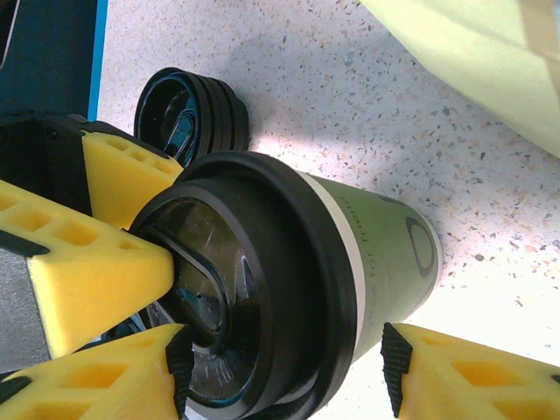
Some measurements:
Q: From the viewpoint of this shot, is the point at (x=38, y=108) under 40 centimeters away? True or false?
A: False
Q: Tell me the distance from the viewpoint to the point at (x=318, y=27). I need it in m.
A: 0.230 meters
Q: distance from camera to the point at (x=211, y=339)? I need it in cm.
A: 10.1 centimeters
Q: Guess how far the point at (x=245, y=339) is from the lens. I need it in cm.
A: 9.1 centimeters
